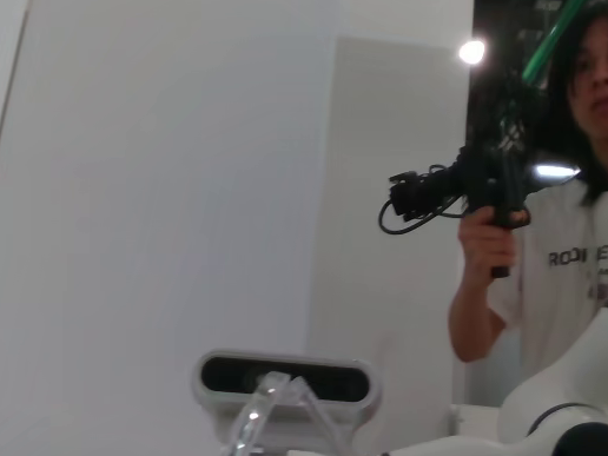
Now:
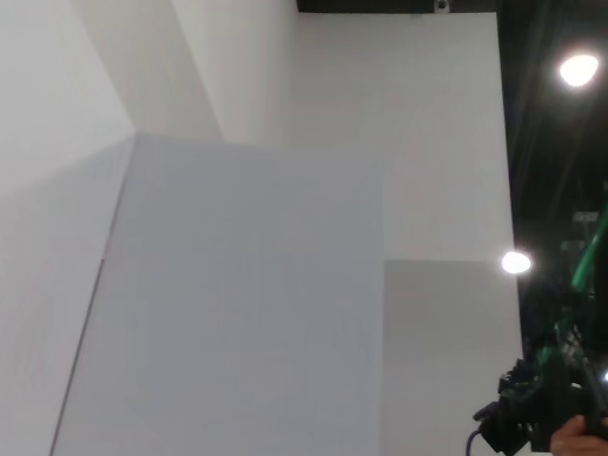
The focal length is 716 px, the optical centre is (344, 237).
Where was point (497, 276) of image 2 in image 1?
[451, 65]
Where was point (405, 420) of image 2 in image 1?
[345, 201]
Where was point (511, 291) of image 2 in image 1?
[463, 81]
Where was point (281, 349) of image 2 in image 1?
[222, 127]
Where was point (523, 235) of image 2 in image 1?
[483, 19]
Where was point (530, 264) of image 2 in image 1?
[486, 54]
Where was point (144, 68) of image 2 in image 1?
out of view
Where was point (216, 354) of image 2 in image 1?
[153, 126]
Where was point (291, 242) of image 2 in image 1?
[237, 10]
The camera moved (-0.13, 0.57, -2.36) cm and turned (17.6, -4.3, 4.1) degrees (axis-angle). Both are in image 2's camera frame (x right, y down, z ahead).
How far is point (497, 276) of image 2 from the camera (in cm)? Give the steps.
Match in image 1: (451, 65)
Lens distortion: small
With the camera's turn undone = (451, 65) rotated by (-17.6, 4.3, -4.1) degrees = (499, 278)
Disparity in x = 499 − 497 = 2 px, too small to triangulate
Estimated depth ≈ 215.5 cm
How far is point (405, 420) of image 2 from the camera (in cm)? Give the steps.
Match in image 1: (345, 201)
Lens distortion: small
With the camera's turn undone = (345, 201) rotated by (-17.6, 4.3, -4.1) degrees = (406, 423)
Disparity in y = 423 − 420 = 3 px, too small to triangulate
Estimated depth ≈ 196.2 cm
